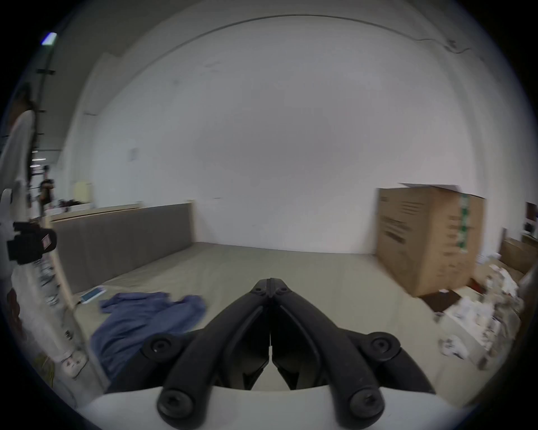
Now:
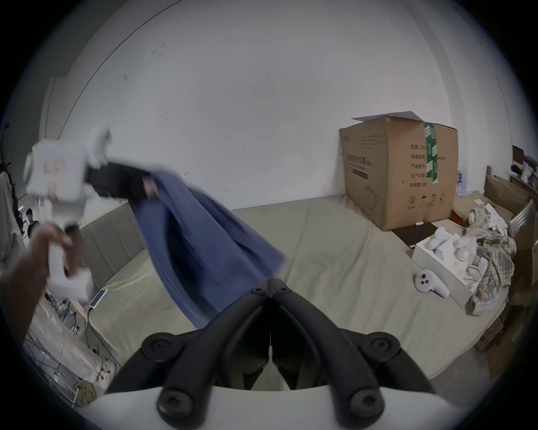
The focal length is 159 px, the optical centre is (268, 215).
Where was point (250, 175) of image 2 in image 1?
[283, 218]
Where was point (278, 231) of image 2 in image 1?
[308, 285]
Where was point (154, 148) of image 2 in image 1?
[191, 163]
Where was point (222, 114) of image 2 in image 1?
[269, 150]
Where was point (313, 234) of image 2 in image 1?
[345, 293]
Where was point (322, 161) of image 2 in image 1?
[357, 218]
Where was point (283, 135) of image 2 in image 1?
[325, 185]
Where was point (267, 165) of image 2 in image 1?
[303, 212]
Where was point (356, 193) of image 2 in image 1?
[387, 255]
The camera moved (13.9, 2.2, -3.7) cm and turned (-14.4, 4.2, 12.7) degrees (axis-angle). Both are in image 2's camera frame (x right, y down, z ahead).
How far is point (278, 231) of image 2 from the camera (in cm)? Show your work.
Same point in image 1: (308, 285)
Lens distortion: too large to triangulate
Depth by eye ≈ 80.4 cm
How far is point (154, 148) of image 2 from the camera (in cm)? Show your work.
Same point in image 1: (191, 163)
Lens distortion: too large to triangulate
Depth by eye ≈ 115.4 cm
